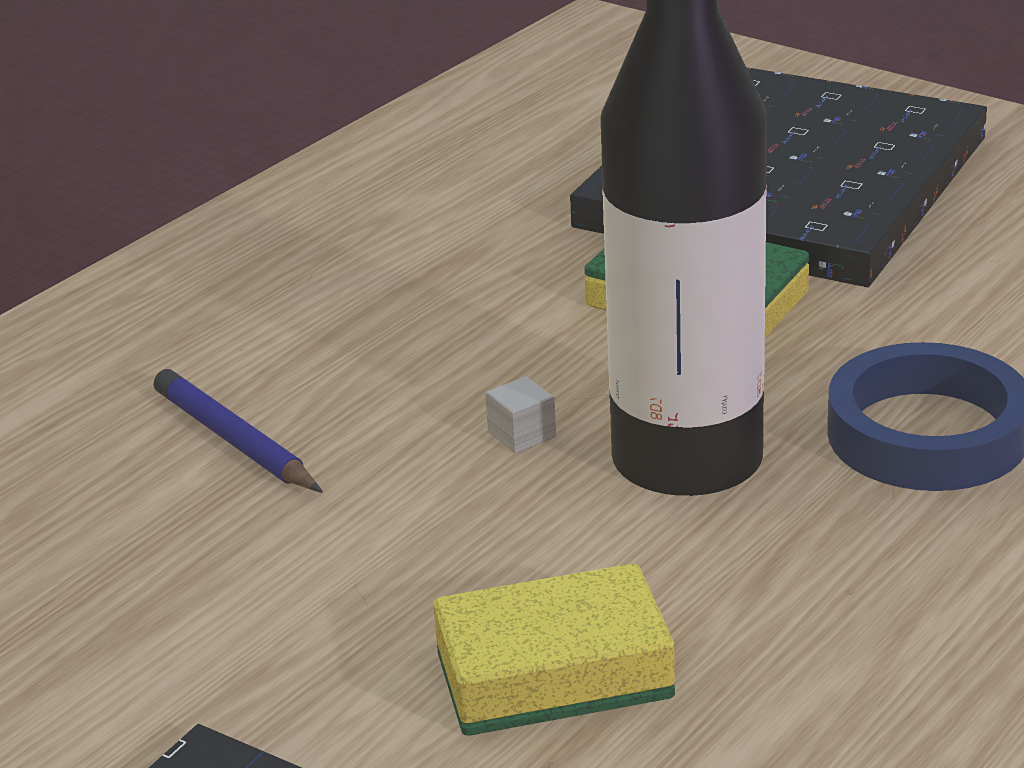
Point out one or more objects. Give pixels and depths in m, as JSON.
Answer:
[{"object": "block", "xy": [520, 414], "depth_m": 1.091}]

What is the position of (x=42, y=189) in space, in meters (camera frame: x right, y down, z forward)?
(-0.678, -0.281, 3.144)

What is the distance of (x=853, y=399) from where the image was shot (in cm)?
108.3

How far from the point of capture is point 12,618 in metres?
1.01

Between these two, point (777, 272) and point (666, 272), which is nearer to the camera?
point (666, 272)

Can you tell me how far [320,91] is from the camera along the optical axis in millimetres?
3385

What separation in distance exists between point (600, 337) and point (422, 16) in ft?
8.22

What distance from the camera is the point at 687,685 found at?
94.2 centimetres

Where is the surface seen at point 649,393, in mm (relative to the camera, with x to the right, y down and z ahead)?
(65, 5, 1037)

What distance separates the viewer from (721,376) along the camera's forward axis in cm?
102.9

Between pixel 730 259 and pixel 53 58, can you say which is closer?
pixel 730 259

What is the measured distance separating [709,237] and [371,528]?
218 mm

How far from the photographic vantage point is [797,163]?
131.0 centimetres

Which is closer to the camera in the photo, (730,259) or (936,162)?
(730,259)

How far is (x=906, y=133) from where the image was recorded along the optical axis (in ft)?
4.38

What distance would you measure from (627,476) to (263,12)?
2724 mm

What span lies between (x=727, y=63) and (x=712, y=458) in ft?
0.65

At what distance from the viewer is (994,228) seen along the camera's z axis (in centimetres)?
127.6
